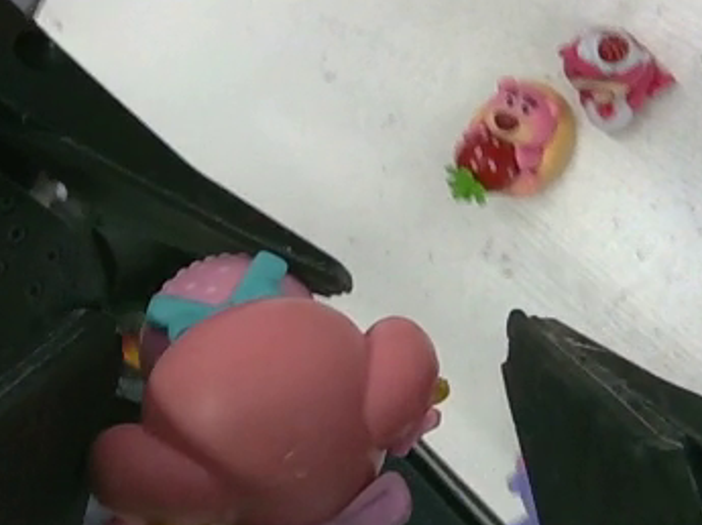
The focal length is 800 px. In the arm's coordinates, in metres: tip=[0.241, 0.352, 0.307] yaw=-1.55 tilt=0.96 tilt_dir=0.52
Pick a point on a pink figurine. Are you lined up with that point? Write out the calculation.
Pink figurine: pixel (279, 405)
Spot straight below the gripper: (646, 184)
Error right in the image ≈ 0.015 m (measured parallel to the ground, though from here the point appears left of the landing spot)
Error up in the image ≈ -0.013 m
Image right, in the arm's axes = (cos(yaw), sin(yaw)) = (cos(-1.55), sin(-1.55)) = (0.021, -1.000)
Image up, in the arm's axes = (-sin(yaw), cos(yaw)) = (1.000, 0.021)
Move = error right × image right + error up × image up = 0.015 × (0.021, -1.000) + (-0.013) × (1.000, 0.021) = (-0.013, -0.015) m
New position = tip + move = (0.241, 0.352) + (-0.013, -0.015) = (0.228, 0.337) m
Length of the move = √((-0.013)² + (-0.015)²) = 0.01985 m
Lined up (within 0.02 m)? 0.01985 < 0.02, so yes
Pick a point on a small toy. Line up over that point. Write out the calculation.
Small toy: pixel (617, 78)
Spot straight below the gripper: (646, 184)
Error right in the image ≈ -0.004 m
Error up in the image ≈ 0.051 m
Image right, in the arm's axes = (cos(yaw), sin(yaw)) = (cos(-1.55), sin(-1.55)) = (0.021, -1.000)
Image up, in the arm's axes = (-sin(yaw), cos(yaw)) = (1.000, 0.021)
Move = error right × image right + error up × image up = -0.004 × (0.021, -1.000) + 0.051 × (1.000, 0.021) = (0.051, 0.005) m
New position = tip + move = (0.241, 0.352) + (0.051, 0.005) = (0.292, 0.357) m
Length of the move = √(0.051² + 0.005²) = 0.051 m
Lined up before moving (within 0.02 m)? 0.051 ≥ 0.02, so no
